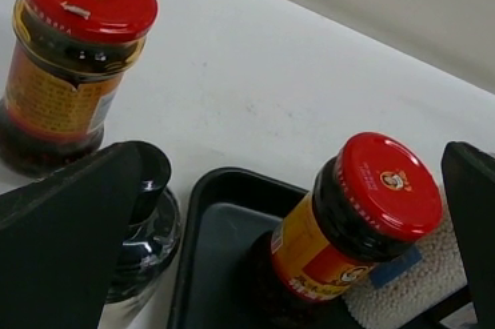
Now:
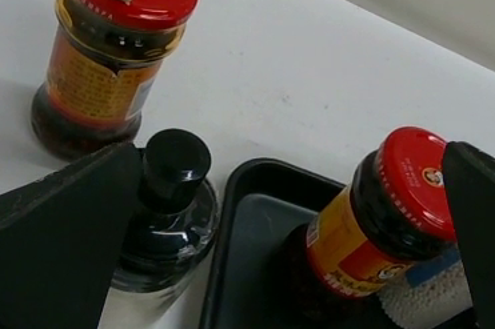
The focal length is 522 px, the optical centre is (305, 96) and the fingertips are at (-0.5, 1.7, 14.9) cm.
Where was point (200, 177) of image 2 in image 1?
[161, 187]
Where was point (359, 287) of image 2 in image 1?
[323, 290]
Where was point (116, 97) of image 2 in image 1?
[77, 111]
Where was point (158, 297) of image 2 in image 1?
[123, 308]
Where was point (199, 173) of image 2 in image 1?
[159, 183]
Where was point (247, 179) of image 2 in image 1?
[212, 188]
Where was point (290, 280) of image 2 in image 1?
[256, 287]
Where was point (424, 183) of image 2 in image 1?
[382, 186]
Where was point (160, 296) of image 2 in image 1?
[125, 306]
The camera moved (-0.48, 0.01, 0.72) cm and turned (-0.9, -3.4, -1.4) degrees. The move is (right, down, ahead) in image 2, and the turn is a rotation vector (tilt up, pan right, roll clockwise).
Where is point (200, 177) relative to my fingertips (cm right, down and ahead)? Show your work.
Same point in image 1: (161, 187)
Lens distortion: small
Corrected for the turn = (161, 187) rotated by (0.9, 3.4, 1.4) degrees = (192, 174)
Shift in x = 192 - 200 = -8 px, too small to triangulate
Depth: about 19.3 cm
Right of the camera = (x - centre x) * depth / focal length = (200 - 305) * 19.3 / 522 = -3.9 cm
Down from the camera = (y - centre y) * depth / focal length = (177 - 96) * 19.3 / 522 = 3.0 cm
From the fingertips = (right, down, depth) - fingertips = (-3.9, 3.0, 19.3) - (-0.5, 1.7, 14.9) = (-3.4, 1.3, 4.4) cm
Would the fingertips close on that exact spot? no
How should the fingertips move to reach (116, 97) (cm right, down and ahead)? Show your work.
Same point in image 1: (77, 111)
Lens distortion: small
Corrected for the turn = (77, 111) rotated by (0.9, 3.4, 1.4) degrees = (113, 97)
Shift in x = 113 - 116 = -3 px, too small to triangulate
Depth: about 28.7 cm
Right of the camera = (x - centre x) * depth / focal length = (116 - 305) * 28.7 / 522 = -10.4 cm
Down from the camera = (y - centre y) * depth / focal length = (97 - 96) * 28.7 / 522 = 0.1 cm
From the fingertips = (right, down, depth) - fingertips = (-10.4, 0.1, 28.7) - (-0.5, 1.7, 14.9) = (-9.9, -1.6, 13.8) cm
Would the fingertips close on that exact spot? no
